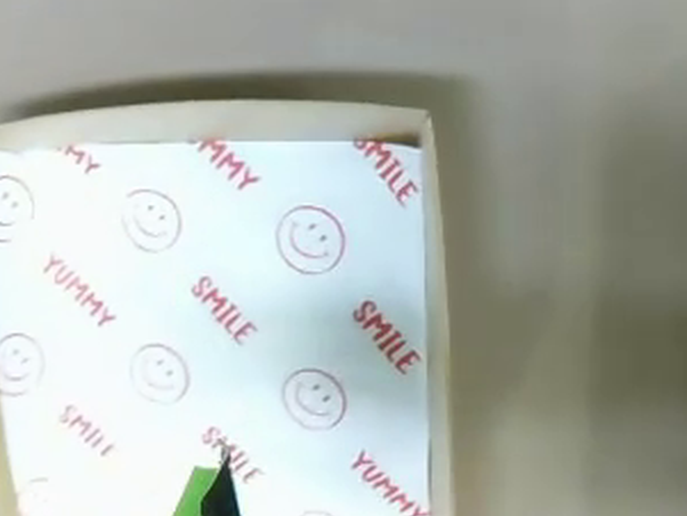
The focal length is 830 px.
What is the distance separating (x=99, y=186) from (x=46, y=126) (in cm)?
2.2

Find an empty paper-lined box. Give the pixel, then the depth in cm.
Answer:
(211, 377), 22.3 cm

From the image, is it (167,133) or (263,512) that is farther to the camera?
(263,512)

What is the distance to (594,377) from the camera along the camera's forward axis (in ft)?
0.65

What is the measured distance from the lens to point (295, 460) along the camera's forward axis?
0.730 ft

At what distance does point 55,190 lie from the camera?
0.21 m

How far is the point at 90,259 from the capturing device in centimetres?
22.4

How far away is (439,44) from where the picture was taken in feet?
0.62

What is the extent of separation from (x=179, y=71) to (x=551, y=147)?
3.78 inches

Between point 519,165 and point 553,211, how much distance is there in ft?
0.04

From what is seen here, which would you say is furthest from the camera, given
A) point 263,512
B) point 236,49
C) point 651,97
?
point 263,512

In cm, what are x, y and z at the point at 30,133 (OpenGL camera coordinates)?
(-8.2, 3.2, -20.4)

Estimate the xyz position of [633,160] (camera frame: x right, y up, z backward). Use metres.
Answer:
(0.067, 0.023, -0.184)

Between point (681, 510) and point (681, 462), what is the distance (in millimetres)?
15

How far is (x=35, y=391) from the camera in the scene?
0.23m

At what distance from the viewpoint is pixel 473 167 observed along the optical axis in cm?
19.4

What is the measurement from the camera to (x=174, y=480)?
0.24 metres
